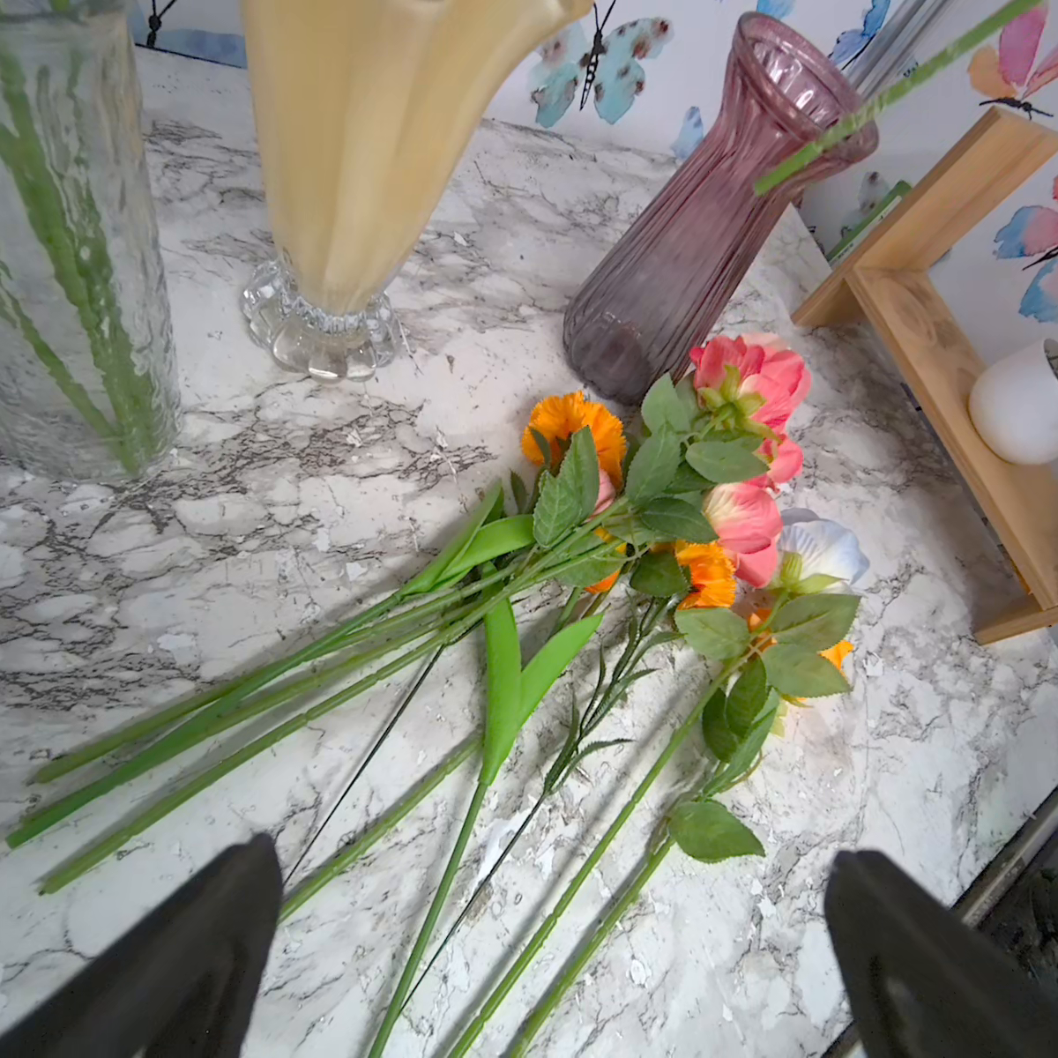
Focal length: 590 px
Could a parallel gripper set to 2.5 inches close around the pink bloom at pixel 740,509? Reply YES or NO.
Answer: YES.
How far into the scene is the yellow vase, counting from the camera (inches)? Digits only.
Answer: 8.3
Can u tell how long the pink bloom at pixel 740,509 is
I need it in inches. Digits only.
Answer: 2.4
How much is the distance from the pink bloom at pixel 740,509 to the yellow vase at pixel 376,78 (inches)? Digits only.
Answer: 10.9
